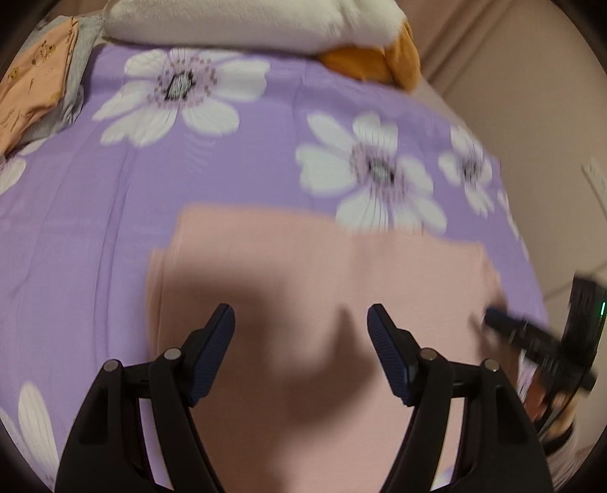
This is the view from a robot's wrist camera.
<question>How far away does the small pink garment located at (304, 273) sit from the point where this was shot in centimeters?</question>
<answer>17.5 cm</answer>
<question>How far away does the purple flowered bedsheet located at (235, 159) sit from the point where this was shot in centimeters?</question>
<answer>21.4 cm</answer>
<question>How far away does point (126, 165) sit from the point where this was shot in centimeters?</question>
<answer>16.4 cm</answer>
<question>How far away does point (213, 186) sit from the point where this was shot in centimeters?</question>
<answer>19.1 cm</answer>
<question>How far away does point (419, 264) sit from the point where this was shot in centimeters?</question>
<answer>22.5 cm</answer>
<question>How far away does point (290, 348) sit from the point where this was shot in centimeters?</question>
<answer>14.4 cm</answer>
